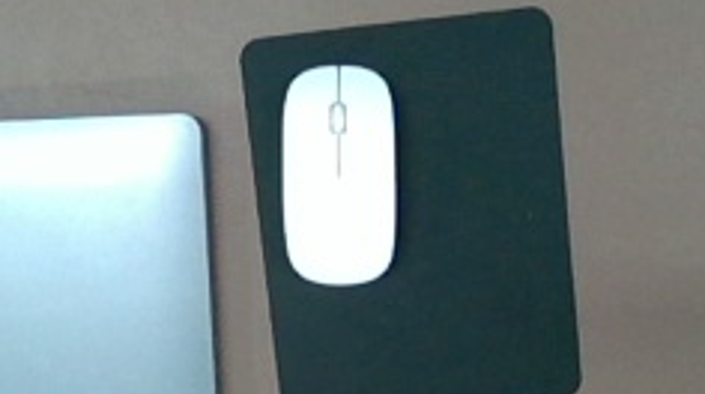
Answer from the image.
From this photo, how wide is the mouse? 0.060 metres
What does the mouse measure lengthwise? 0.114 metres
